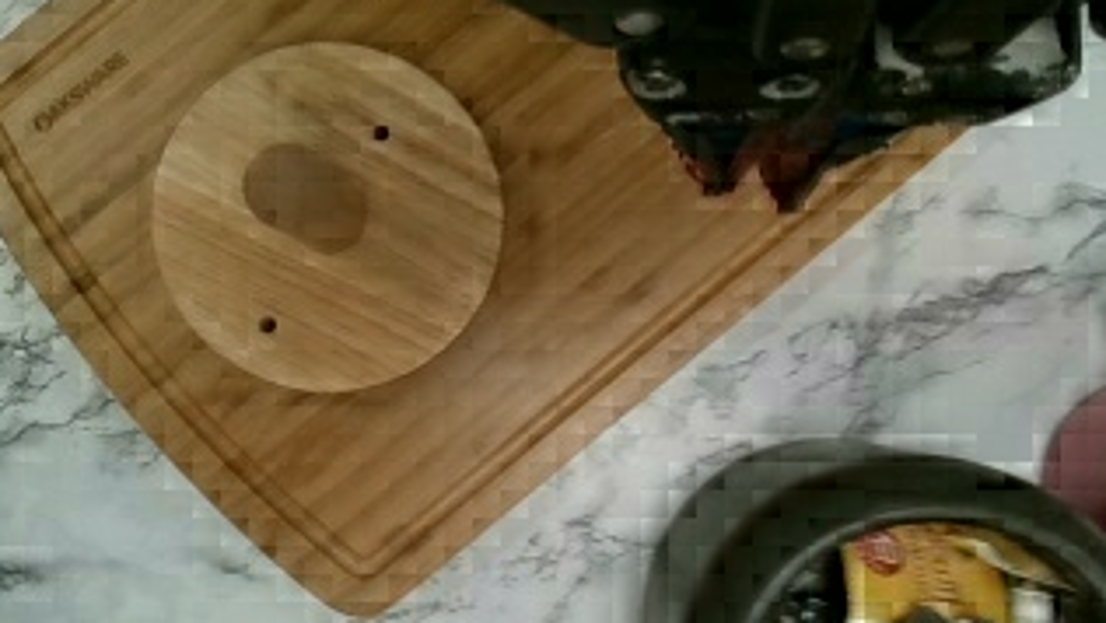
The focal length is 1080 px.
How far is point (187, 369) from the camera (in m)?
0.462
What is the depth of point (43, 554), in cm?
47.9
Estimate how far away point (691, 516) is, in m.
0.465
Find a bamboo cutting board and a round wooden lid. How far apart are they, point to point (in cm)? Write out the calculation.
Bamboo cutting board: pixel (365, 467), depth: about 46.1 cm
Round wooden lid: pixel (327, 183), depth: about 44.0 cm
Difference in the image plane: about 11.8 cm
Depth difference = 46.1 - 44.0 = 2.1 cm
Distance = sqrt(difference in the image plane^2 + depth difference^2) = sqrt(11.8^2 + 2.1^2) = 12.0 cm
